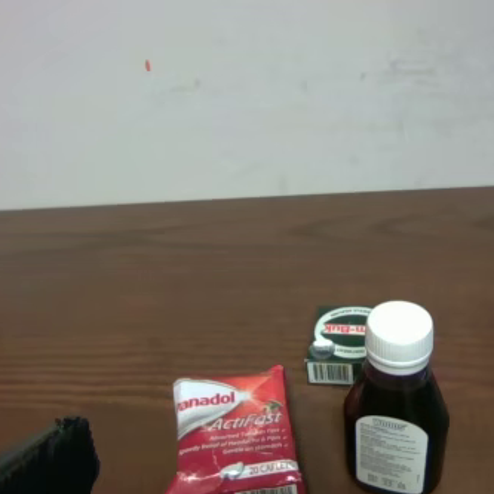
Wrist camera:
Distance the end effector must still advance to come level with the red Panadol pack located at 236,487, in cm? 9.4 cm
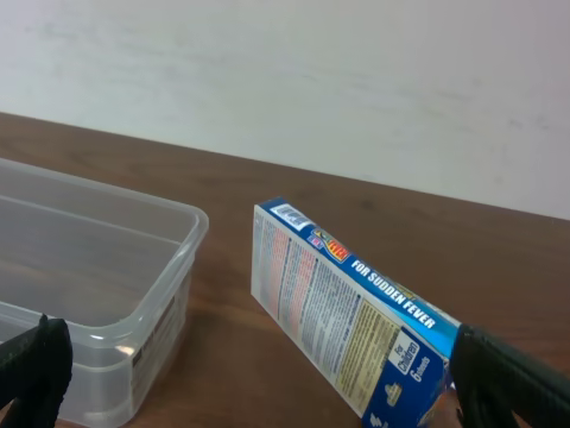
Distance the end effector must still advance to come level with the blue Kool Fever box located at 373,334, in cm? 10.9 cm
